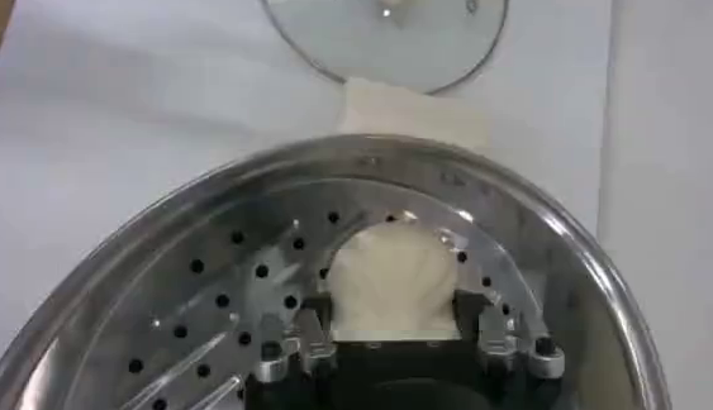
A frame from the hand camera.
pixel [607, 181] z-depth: 46.8 centimeters.
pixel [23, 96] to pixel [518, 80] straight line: 46.9 centimeters.
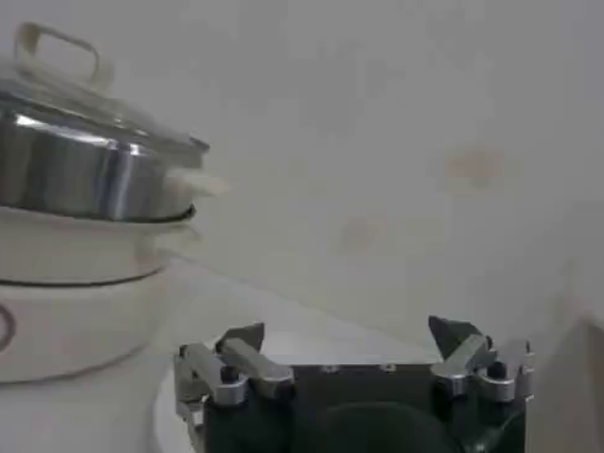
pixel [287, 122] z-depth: 67.3 centimeters.
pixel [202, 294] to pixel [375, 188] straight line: 32.3 centimeters.
